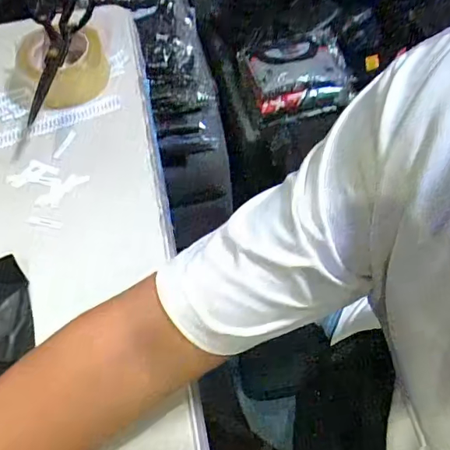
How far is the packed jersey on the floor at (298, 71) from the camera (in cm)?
114.9
